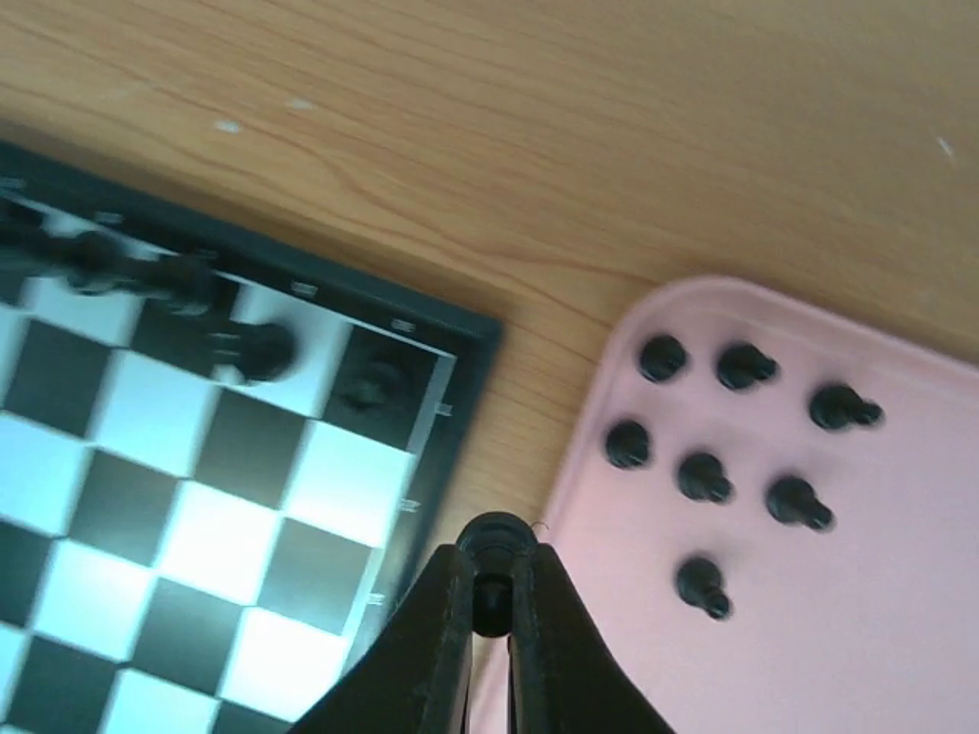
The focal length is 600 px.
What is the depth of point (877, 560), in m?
0.20
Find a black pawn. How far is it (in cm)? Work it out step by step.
Position in the image: (745, 366)
Edges: (736, 342), (752, 384)
Apparent size = √((752 − 736)² + (384 − 342)²) = 45 px
True size ≈ 1.4 cm
Depth = focal length × true size ÷ apparent size = 600 × 1.4 ÷ 45 = 18.7 cm
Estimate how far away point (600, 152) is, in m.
0.19
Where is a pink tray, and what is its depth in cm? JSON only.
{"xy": [851, 633], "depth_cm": 19.6}
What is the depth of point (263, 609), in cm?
18.5
